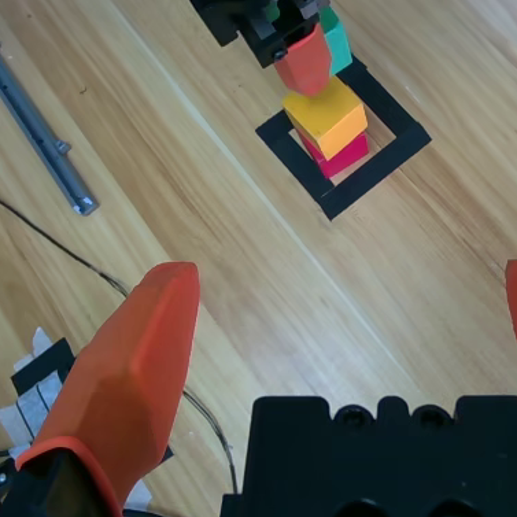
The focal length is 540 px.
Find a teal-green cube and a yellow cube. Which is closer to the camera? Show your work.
Teal-green cube: pixel (336, 36), depth ≈ 29.8 cm
Yellow cube: pixel (329, 118), depth ≈ 35.2 cm
Compare the depths: 29.8 < 35.2
Closer: teal-green cube
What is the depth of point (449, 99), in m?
0.43
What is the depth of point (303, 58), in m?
0.28
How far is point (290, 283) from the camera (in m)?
0.42
